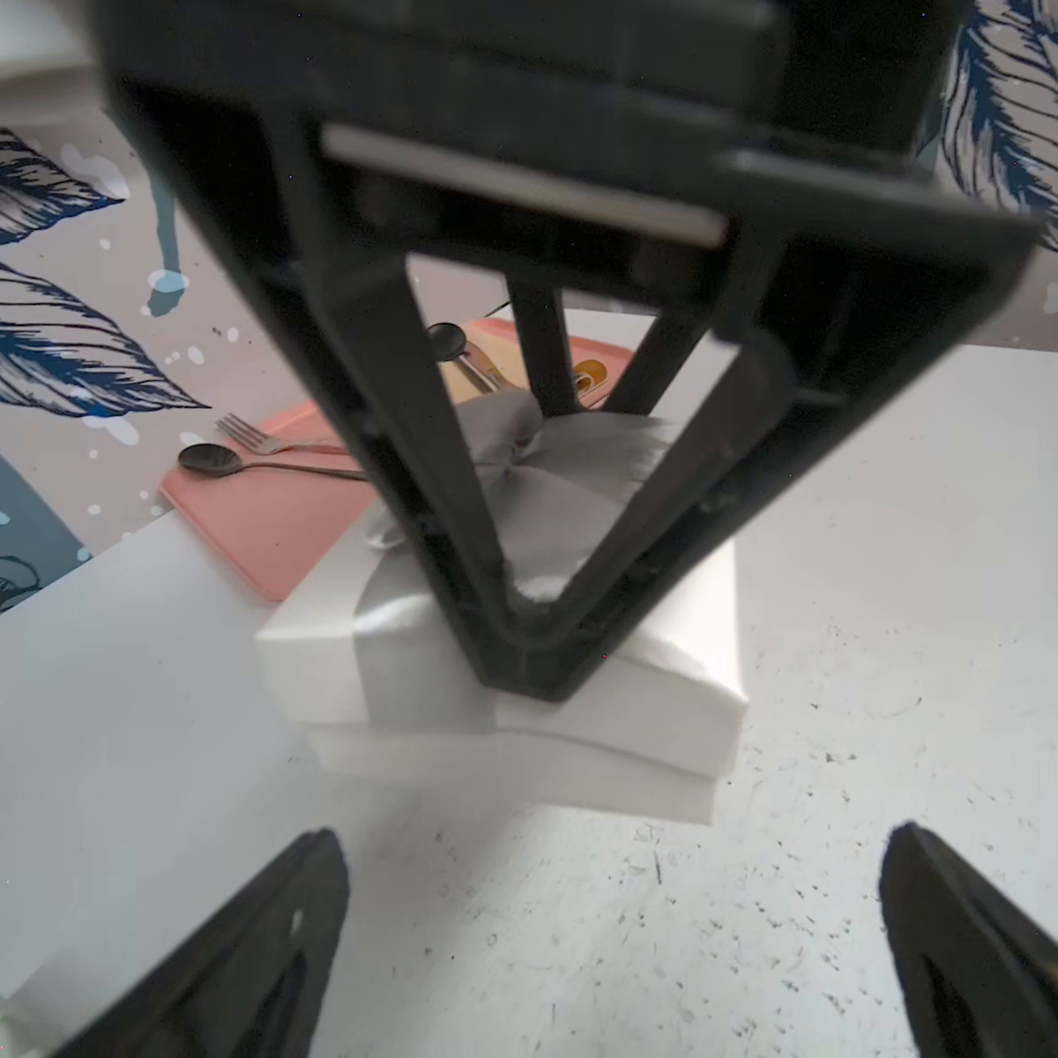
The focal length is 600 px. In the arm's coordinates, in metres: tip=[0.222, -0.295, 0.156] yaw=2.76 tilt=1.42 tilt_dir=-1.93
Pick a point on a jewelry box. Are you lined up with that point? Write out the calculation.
Jewelry box: at (318, 659)
Going straight down, the gripper lands: below the image
Offset right in the image ≈ -0.040 m
Offset up in the image ≈ 0.013 m
Image right, in the arm's axes = (cos(yaw), sin(yaw)) = (cos(2.76), sin(2.76)) = (-0.928, 0.372)
Image up, in the arm's axes = (-sin(yaw), cos(yaw)) = (-0.372, -0.928)
Move = offset right × image right + offset up × image up = -0.040 × (-0.928, 0.372) + 0.013 × (-0.372, -0.928) = (0.032, -0.027) m
New position = tip + move = (0.222, -0.295) + (0.032, -0.027) = (0.254, -0.322) m
Length of the move = √(0.032² + (-0.027)²) = 0.042 m
Lined up (within 0.02 m)? 0.042 ≥ 0.02, so no
